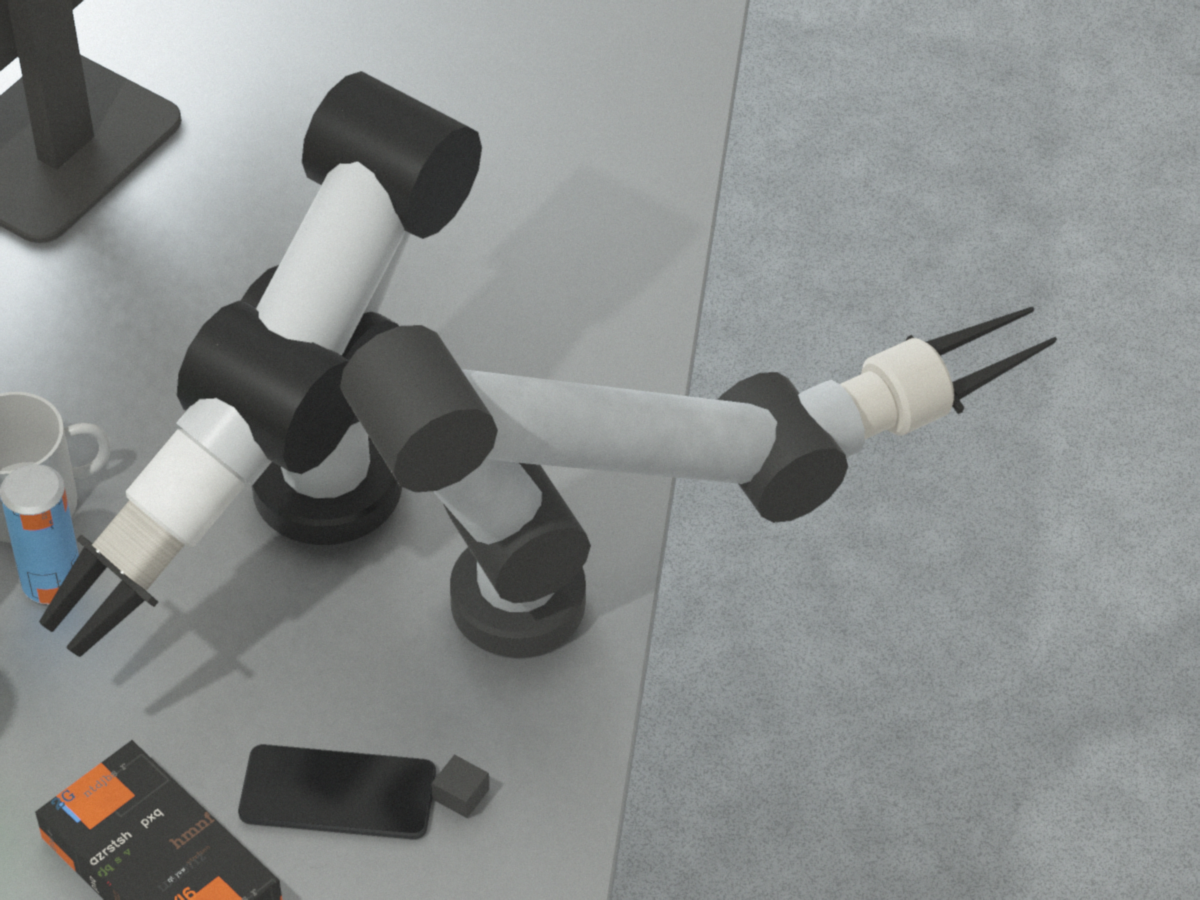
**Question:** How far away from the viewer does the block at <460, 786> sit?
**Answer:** about 2.43m

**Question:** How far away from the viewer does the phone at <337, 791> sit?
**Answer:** about 2.45m

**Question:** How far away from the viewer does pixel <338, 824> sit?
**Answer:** about 2.43m

